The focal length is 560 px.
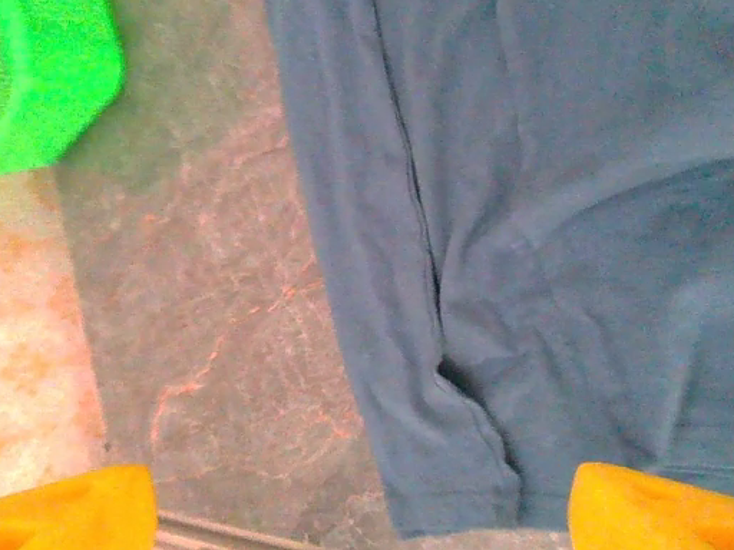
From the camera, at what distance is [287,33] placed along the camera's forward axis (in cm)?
35.6

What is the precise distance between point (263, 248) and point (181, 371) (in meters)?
0.162

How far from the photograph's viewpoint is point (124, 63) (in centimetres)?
47.7

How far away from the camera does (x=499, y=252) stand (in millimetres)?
286

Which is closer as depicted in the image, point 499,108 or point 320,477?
point 499,108

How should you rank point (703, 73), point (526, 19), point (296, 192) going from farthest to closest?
point (296, 192)
point (526, 19)
point (703, 73)

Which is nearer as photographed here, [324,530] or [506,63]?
[506,63]

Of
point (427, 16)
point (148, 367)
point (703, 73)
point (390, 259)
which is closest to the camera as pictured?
point (703, 73)

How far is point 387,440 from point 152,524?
265 mm

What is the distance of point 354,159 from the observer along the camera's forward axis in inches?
13.20

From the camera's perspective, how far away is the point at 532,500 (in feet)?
0.953

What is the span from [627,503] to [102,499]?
72 millimetres

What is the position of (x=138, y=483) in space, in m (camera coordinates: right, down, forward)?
(-0.036, 0.033, 0.087)

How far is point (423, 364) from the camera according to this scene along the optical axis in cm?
32.4

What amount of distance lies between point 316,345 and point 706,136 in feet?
0.825

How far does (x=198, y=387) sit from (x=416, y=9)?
1.117ft

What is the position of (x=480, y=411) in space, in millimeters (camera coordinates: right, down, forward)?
(61, 73, 299)

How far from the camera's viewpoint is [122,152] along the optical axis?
1.639 feet

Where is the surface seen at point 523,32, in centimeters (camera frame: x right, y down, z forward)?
(7.3, -11.3, 26.2)

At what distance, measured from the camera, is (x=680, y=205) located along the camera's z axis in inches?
9.14

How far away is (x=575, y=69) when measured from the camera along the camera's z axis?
24.9cm

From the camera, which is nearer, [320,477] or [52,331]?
[320,477]

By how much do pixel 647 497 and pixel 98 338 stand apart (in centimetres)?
59.7
